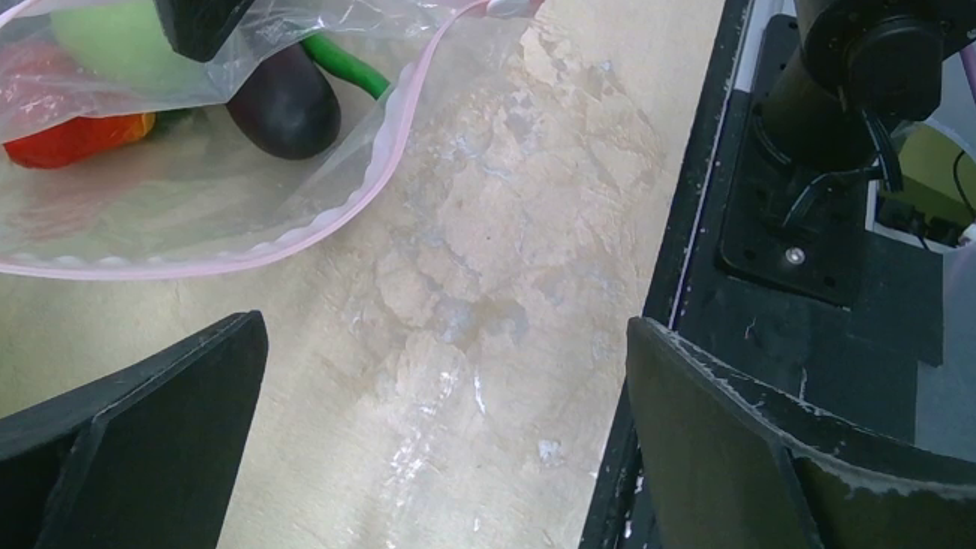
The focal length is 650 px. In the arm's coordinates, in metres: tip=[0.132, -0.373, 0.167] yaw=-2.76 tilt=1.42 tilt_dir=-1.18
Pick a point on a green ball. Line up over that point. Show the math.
Green ball: pixel (110, 35)
Spot straight below the gripper: (455, 478)
Gap right in the picture ~ -0.104 m
Gap up in the picture ~ 0.092 m
Picture right, in the arm's axes = (cos(yaw), sin(yaw)) = (cos(-2.76), sin(-2.76)) = (-0.928, -0.372)
Picture up, in the arm's axes = (-sin(yaw), cos(yaw)) = (0.372, -0.928)
Move = gap right * picture right + gap up * picture up = -0.104 * (-0.928, -0.372) + 0.092 * (0.372, -0.928) = (0.131, -0.047) m
Target = tip + move = (0.132, -0.373) + (0.131, -0.047) = (0.263, -0.420) m
Length of the move = sqrt(0.131**2 + (-0.047)**2) = 0.139 m
Lined up to begin with (within 0.02 m)? 0.139 >= 0.02, so no
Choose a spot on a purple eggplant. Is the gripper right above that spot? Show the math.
Purple eggplant: pixel (280, 109)
Spot straight below the gripper: (455, 478)
Gap right in the picture ~ -0.086 m
Gap up in the picture ~ 0.153 m
Picture right, in the arm's axes = (cos(yaw), sin(yaw)) = (cos(-2.76), sin(-2.76)) = (-0.928, -0.372)
Picture up, in the arm's axes = (-sin(yaw), cos(yaw)) = (0.372, -0.928)
Move = gap right * picture right + gap up * picture up = -0.086 * (-0.928, -0.372) + 0.153 * (0.372, -0.928) = (0.137, -0.110) m
Target = tip + move = (0.132, -0.373) + (0.137, -0.110) = (0.269, -0.483) m
Length of the move = sqrt(0.137**2 + (-0.110)**2) = 0.176 m
Lined up (within 0.02 m)? 0.176 >= 0.02, so no
